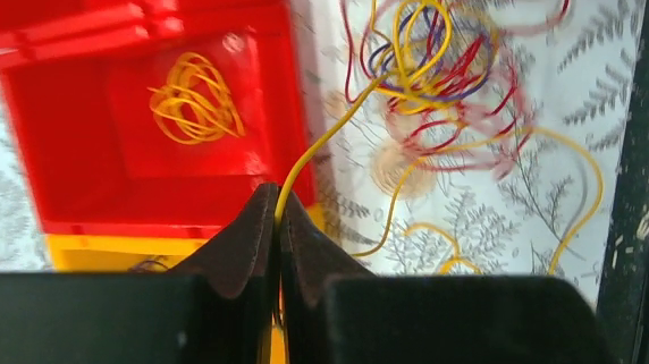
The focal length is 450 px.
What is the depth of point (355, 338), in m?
0.031
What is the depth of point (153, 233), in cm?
26.0
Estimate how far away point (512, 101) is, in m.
0.246
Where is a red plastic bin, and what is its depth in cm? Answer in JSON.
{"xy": [107, 175], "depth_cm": 33.2}
